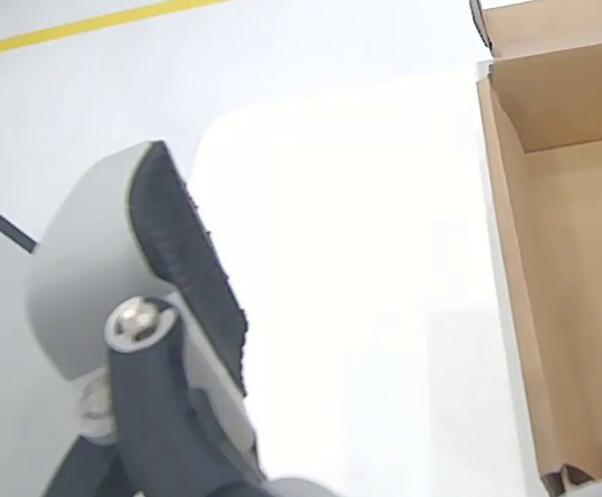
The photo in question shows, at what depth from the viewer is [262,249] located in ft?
1.241

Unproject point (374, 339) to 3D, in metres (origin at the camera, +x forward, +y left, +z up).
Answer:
(0.312, -0.040, -0.051)

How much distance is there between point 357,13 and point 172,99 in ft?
2.130

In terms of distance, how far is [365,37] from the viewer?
1.662 m

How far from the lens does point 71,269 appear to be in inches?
3.71

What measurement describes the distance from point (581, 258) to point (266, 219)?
0.687ft

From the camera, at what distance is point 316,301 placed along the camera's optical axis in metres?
0.340

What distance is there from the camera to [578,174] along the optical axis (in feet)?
1.009

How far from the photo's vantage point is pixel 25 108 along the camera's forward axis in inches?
82.87

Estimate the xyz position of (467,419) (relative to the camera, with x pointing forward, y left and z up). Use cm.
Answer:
(26.8, -8.0, -8.4)

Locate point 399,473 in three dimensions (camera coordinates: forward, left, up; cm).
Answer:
(26.9, -4.6, -10.6)

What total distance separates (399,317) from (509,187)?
103mm

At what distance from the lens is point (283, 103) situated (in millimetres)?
456

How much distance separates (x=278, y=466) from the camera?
29.4cm

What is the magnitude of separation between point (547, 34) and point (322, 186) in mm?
276

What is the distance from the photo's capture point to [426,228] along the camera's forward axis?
1.119 ft

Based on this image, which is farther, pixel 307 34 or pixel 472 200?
pixel 307 34

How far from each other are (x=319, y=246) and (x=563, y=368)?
179mm

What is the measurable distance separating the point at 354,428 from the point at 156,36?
208.1 centimetres
